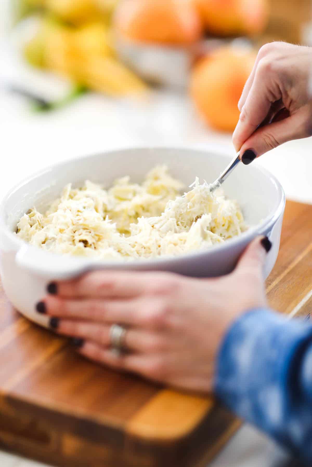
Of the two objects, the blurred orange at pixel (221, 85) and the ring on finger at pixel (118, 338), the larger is the blurred orange.
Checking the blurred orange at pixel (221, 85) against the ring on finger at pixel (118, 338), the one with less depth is the ring on finger.
